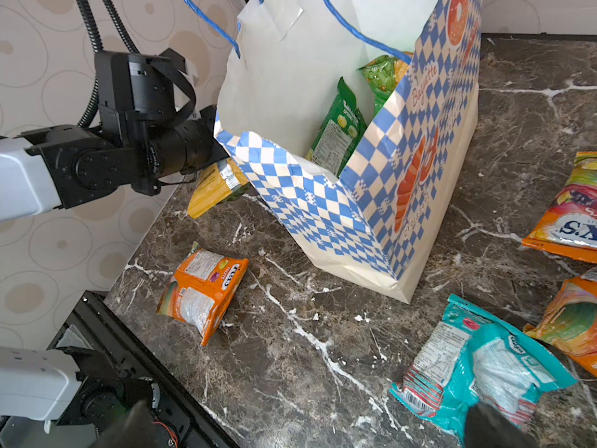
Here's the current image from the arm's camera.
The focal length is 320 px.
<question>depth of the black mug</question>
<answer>not in this picture</answer>
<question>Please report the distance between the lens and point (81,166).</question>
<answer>~31 centimeters</answer>
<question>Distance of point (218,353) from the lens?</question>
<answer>~50 centimeters</answer>
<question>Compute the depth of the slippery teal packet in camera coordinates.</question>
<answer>~32 centimeters</answer>
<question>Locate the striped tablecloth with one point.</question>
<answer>not in this picture</answer>
